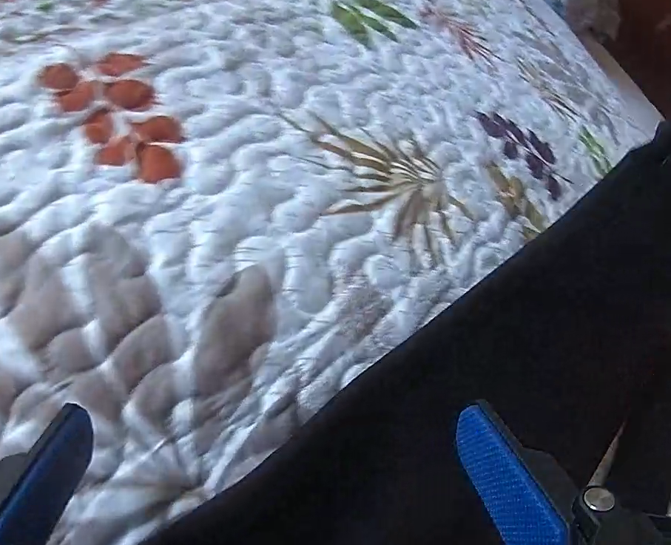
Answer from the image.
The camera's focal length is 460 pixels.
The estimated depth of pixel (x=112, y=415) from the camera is 13 centimetres.
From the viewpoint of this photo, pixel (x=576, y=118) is 40 centimetres away.
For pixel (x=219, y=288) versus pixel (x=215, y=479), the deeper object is pixel (x=219, y=288).
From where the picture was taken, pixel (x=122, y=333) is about 14 centimetres away.
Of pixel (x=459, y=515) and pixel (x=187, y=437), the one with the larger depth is pixel (x=459, y=515).
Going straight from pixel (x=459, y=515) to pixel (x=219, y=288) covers 13 centimetres.
